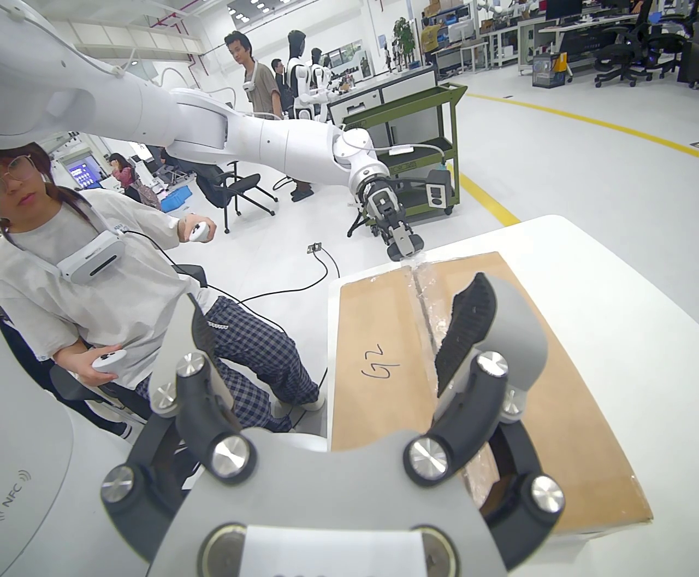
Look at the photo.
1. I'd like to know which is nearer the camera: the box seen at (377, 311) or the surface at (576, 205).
The box seen at (377, 311).
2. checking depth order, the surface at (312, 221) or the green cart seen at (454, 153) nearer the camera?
The green cart seen at (454, 153).
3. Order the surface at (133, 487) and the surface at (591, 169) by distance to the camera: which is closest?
The surface at (133, 487).
